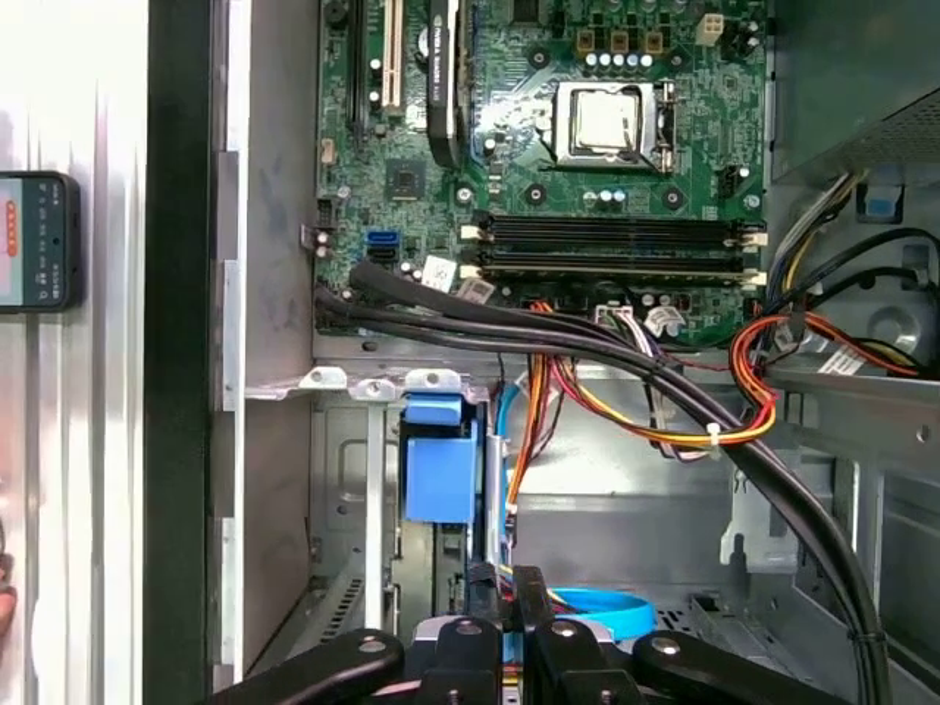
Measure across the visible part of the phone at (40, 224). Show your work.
Actual size ≈ 7.9 cm
Edges: (40, 172), (40, 312)
Size in the image = 312 - 172 = 140 px
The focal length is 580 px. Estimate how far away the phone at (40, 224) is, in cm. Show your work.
Depth = focal length × actual size / size in the image = 580 × 7.9 / 140 = 32.7 cm
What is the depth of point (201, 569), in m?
0.17
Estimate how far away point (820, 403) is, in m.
0.26
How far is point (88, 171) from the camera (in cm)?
33.6
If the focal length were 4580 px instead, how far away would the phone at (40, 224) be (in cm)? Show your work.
Depth = focal length × actual size / size in the image = 4580 × 7.9 / 140 = 258.4 cm
